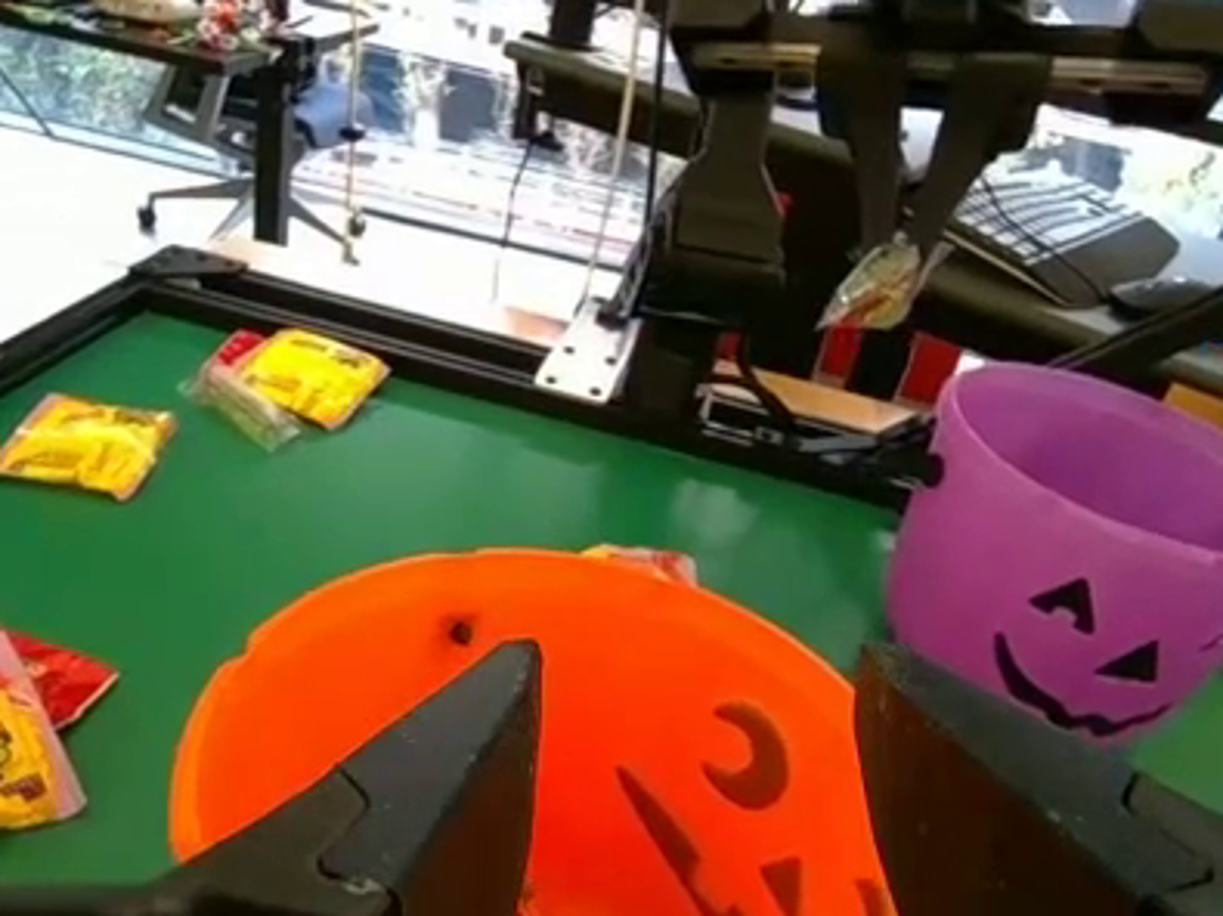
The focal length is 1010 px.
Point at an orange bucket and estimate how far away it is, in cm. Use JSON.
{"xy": [704, 864], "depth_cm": 31.5}
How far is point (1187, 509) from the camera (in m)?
0.51
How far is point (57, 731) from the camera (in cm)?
37.3
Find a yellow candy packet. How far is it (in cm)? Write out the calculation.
Pixel: (85, 444)
Opposite edges: (18, 432), (155, 458)
Size in the image = sqrt((155 - 18)**2 + (458 - 432)**2) = 139 px
True size ~ 7.4 cm
Distance = focal length * true size / size in the image = 1010 * 7.4 / 139 = 53.8 cm
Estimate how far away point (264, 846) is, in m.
0.06
